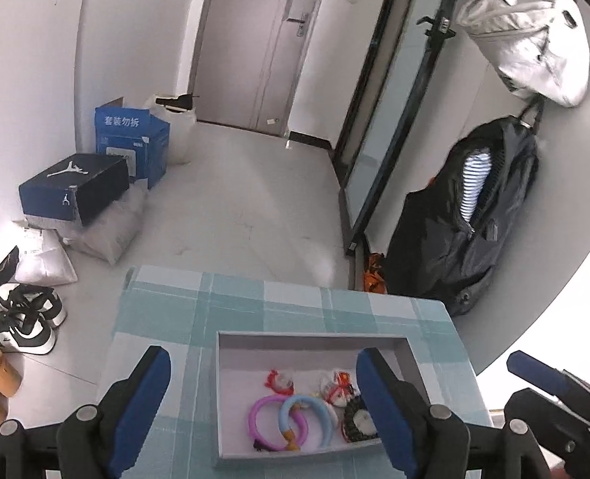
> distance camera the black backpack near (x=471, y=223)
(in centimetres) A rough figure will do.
About 49 centimetres.
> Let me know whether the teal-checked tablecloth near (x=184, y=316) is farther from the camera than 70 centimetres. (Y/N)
N
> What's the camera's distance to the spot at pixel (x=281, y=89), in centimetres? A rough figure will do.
Its depth is about 217 centimetres.
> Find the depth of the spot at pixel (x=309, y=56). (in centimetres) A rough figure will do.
Somewhere near 200 centimetres.
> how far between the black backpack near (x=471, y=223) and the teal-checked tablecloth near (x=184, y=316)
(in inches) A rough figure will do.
That's roughly 20 inches.
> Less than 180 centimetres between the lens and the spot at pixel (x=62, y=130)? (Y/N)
Y
